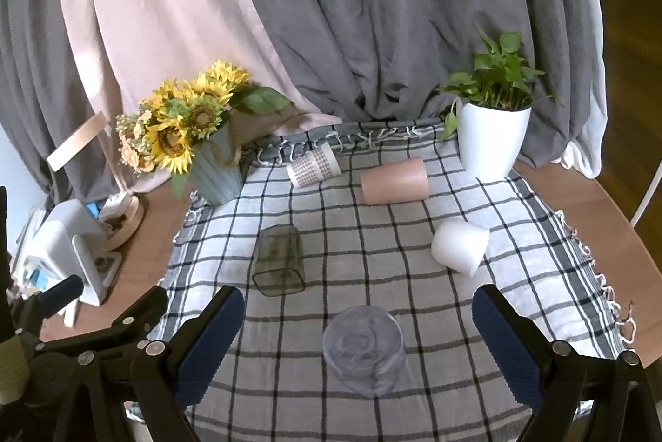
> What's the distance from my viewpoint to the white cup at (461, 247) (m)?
0.344
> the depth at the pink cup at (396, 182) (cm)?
46.0
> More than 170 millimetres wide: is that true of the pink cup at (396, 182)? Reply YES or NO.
NO
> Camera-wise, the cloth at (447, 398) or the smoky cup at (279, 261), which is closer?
cloth
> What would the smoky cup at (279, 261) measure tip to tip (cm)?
10.2
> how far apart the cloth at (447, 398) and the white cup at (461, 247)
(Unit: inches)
7.3
